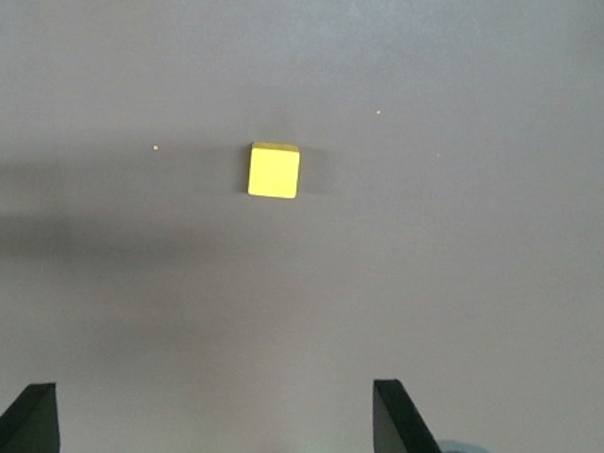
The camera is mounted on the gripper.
Side to side, the width of the block at x=273, y=160 is about 50mm.
